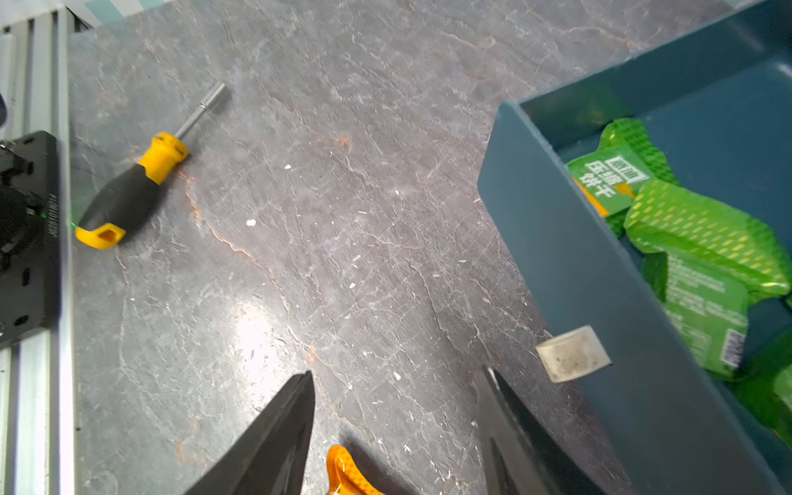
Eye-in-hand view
Moving straight along its axis, the tool tip reaches the level of the green cookie packet at 677,222 after 6 centimeters.
Measured against the claw, the green cookie packet at 677,222 lies right.
Seen from the wrist camera, the green cookie packet at 677,222 sits off the gripper axis vertically, at 4 centimeters up.
